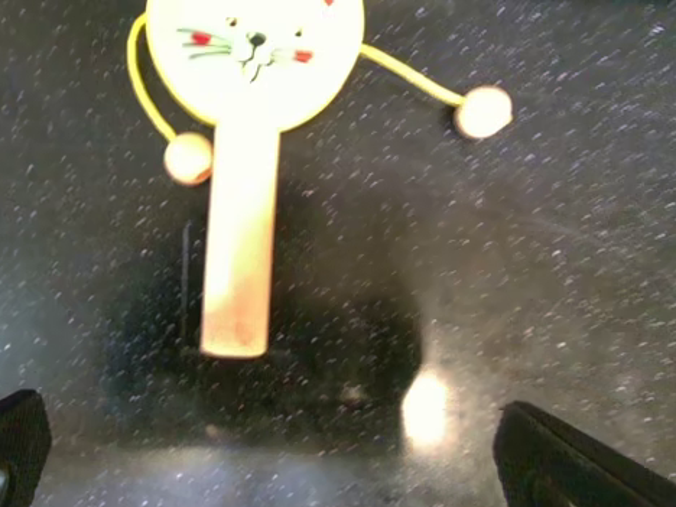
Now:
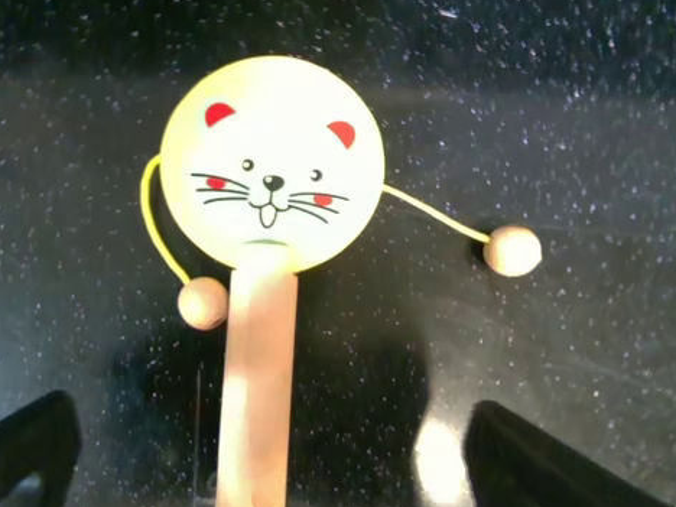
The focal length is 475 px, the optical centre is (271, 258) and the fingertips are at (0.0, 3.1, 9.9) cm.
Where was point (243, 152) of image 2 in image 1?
[227, 9]
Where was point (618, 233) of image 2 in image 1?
[586, 101]
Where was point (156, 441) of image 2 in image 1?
[146, 295]
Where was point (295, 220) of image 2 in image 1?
[277, 73]
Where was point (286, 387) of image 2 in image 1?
[268, 232]
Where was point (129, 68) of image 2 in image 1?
out of view
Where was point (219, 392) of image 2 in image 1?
[205, 239]
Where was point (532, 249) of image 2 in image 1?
[502, 106]
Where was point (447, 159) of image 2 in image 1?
[425, 25]
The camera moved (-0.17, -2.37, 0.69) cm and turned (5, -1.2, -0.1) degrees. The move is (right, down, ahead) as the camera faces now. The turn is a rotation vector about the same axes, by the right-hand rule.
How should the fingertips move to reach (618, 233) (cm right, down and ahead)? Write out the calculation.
Same point in image 1: (586, 101)
Lens distortion: small
Without the rotation = (586, 101) rotated by (-5, 1.2, 0.1) degrees = (593, 144)
Parallax in y = 144 - 233 = -89 px
Pixels from centre = 144 - 258 = -114 px
Depth = (focal length · move down - pixels from centre · move ahead) / parallax = (475 · (-2.37) - (-114) · 0.69) / (-89) = (-1125.75 - (-78.66)) / (-89) = -1047.09 / (-89) = 11.8 cm
Right of the camera = (x - centre x) · depth / focal length = (618 - 271) · 11.8 / 475 = 8.6 cm
Down from the camera = (y - centre y) · depth / focal length = (233 - 258) · 11.8 / 475 = -0.6 cm
From the fingertips = (right, down, depth) - fingertips = (8.6, -0.6, 11.8) - (0.0, 3.1, 9.9) = (8.6, -3.7, 1.9) cm
If I closed now, would that point be between the fingertips? no
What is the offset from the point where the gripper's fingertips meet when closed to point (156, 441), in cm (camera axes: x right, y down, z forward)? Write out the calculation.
Same point in image 1: (146, 295)
Lens distortion: small
Without the rotation = (146, 295) rotated by (-5, 1.2, 0.1) degrees = (155, 337)
Parallax in y = 337 - 441 = -104 px
Pixels from centre = 337 - 258 = 79 px
Depth = (focal length · move down - pixels from centre · move ahead) / parallax = (475 · (-2.37) - 79 · 0.69) / (-104) = (-1125.75 - 54.51) / (-104) = -1180.26 / (-104) = 11.3 cm
Right of the camera = (x - centre x) · depth / focal length = (156 - 271) · 11.3 / 475 = -2.7 cm
Down from the camera = (y - centre y) · depth / focal length = (441 - 258) · 11.3 / 475 = 4.4 cm
From the fingertips = (right, down, depth) - fingertips = (-2.7, 4.4, 11.3) - (0.0, 3.1, 9.9) = (-2.7, 1.3, 1.4) cm
If I closed now, would that point be between the fingertips? no
